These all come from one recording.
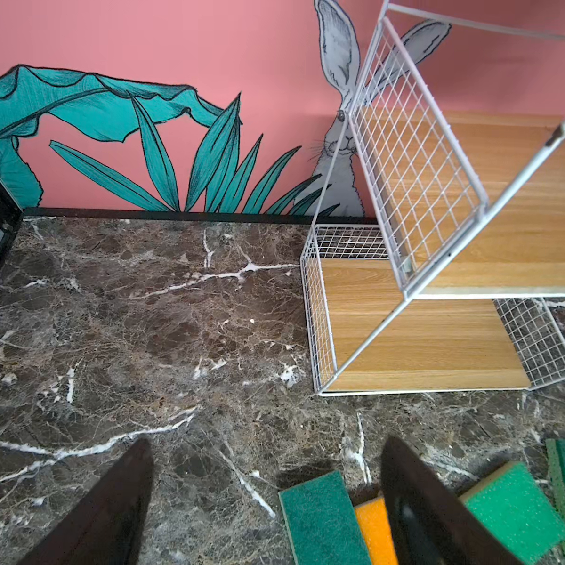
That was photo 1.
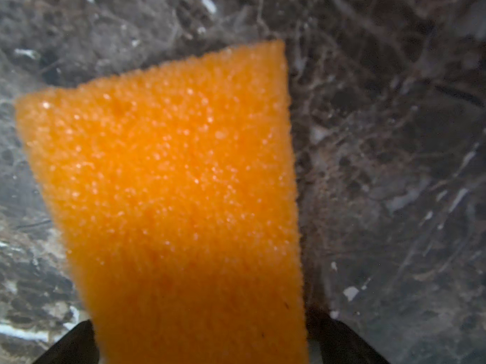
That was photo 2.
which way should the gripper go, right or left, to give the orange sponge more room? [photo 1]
left
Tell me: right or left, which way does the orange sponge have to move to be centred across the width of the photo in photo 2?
right
